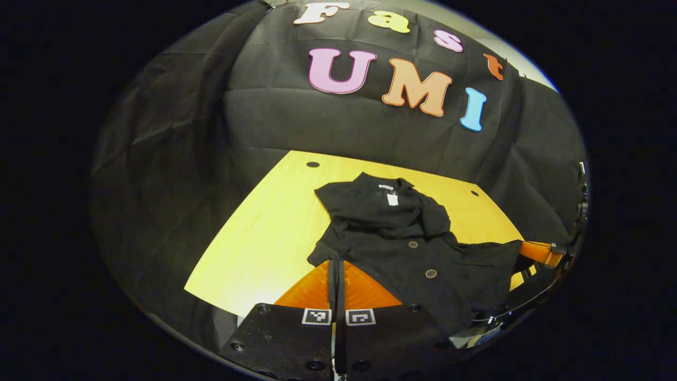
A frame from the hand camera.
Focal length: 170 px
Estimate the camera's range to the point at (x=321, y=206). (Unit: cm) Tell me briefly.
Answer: 41.3 cm from the camera.
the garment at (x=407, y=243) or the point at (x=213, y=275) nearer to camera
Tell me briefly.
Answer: The point at (x=213, y=275) is closer to the camera.
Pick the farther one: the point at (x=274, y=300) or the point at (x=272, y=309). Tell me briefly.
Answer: The point at (x=274, y=300), by depth.
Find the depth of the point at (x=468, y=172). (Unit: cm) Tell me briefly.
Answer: That's 75.6 cm.
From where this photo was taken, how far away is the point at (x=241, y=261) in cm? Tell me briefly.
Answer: Its depth is about 23.4 cm.
